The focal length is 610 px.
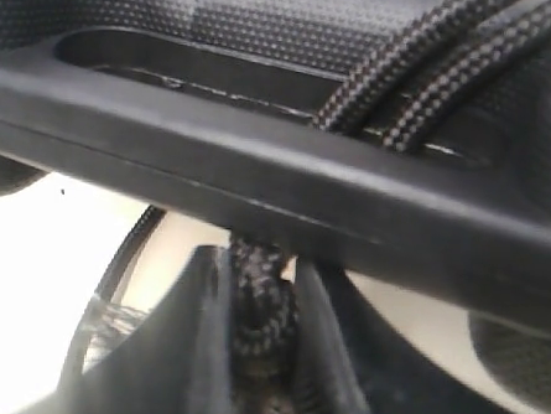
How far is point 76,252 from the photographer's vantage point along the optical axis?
0.903 feet

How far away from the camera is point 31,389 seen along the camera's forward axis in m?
0.255

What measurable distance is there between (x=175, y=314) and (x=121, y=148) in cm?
3.2

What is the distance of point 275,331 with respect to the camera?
0.104 m

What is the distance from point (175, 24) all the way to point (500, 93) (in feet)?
0.186

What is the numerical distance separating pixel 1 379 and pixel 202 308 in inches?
8.05

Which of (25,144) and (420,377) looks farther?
(25,144)

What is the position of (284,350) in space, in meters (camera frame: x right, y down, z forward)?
(0.001, 0.024, 0.104)

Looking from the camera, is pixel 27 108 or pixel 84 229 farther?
pixel 84 229

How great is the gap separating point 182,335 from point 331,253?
29 mm

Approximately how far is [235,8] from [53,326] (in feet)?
0.664

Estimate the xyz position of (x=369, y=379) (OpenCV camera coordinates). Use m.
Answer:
(0.011, 0.020, 0.073)

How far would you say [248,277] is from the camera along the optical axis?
4.14 inches

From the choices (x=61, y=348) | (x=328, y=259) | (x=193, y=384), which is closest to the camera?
(x=193, y=384)

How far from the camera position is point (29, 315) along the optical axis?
0.880 ft

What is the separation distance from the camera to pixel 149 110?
0.101m

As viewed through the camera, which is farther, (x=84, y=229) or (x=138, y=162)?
(x=84, y=229)

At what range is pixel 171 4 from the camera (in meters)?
0.106

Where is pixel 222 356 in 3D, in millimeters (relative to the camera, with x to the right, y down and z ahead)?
(-7, 19, 81)

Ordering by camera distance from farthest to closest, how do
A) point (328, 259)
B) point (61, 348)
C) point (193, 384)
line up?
point (61, 348) → point (328, 259) → point (193, 384)

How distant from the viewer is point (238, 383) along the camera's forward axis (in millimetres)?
108

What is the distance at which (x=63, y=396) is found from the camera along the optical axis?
68 millimetres
